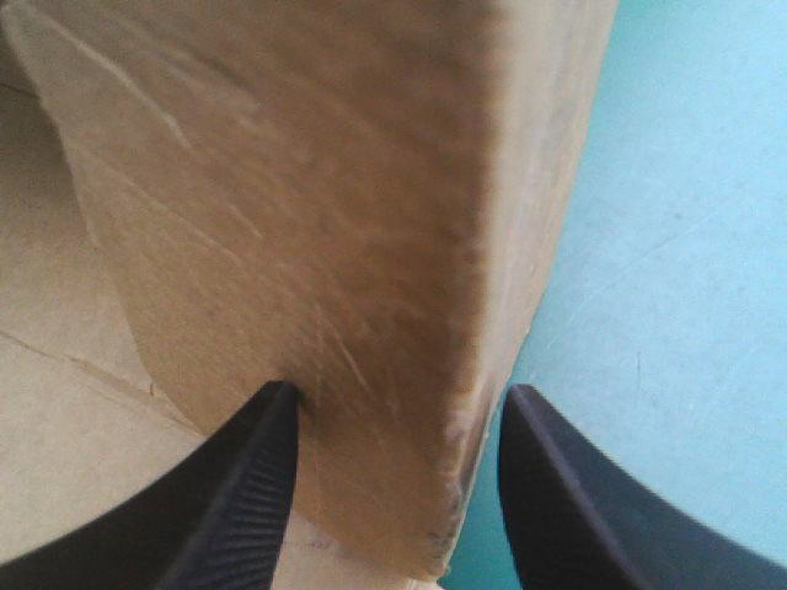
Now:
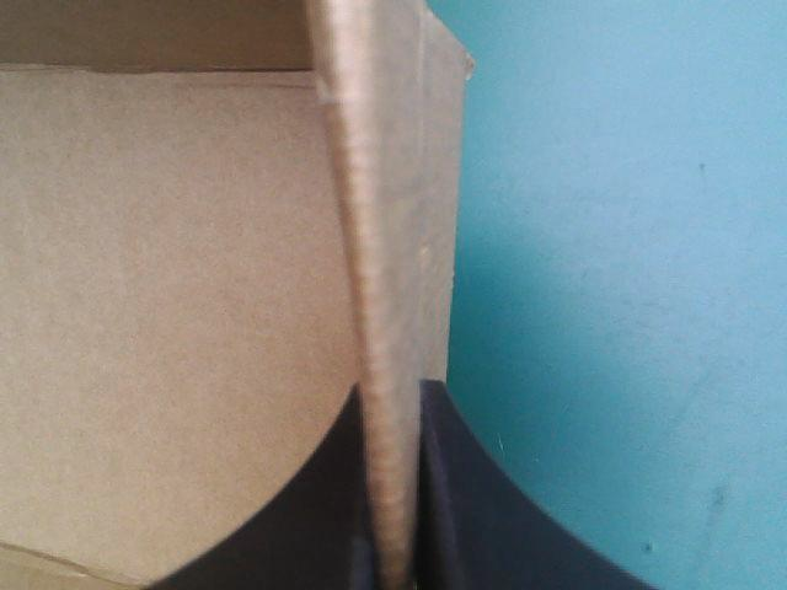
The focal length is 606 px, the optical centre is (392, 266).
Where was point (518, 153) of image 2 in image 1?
[752, 32]
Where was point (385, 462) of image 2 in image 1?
moved
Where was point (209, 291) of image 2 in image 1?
out of view
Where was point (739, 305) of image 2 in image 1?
out of view
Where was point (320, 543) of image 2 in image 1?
on the gripper
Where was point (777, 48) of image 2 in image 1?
out of view
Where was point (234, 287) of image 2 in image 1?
out of view
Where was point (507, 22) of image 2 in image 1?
out of view
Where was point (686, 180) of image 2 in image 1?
out of view
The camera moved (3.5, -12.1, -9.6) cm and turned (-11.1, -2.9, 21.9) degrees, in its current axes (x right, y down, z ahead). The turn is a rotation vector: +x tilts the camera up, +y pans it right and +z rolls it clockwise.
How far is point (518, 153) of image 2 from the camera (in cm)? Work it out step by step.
Match in image 1: (752, 32)
Lens distortion: small
With the camera's turn undone = (752, 32) rotated by (11.1, 2.9, -21.9) degrees = (687, -273)
Parallax in y = -273 - 153 = -426 px
Pixels from centre = -273 - 266 = -539 px
Depth = (focal length * move down - pixels from centre * move ahead) / parallax = (606 * (-12.1) - (-539) * (-9.6)) / (-426) = (-7332.6 - 5174.4) / (-426) = -12507 / (-426) = 29.4 cm
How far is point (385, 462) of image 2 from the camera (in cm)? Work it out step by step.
Match in image 1: it moved, so can't triangulate
Depth by eye ≈ 9.2 cm
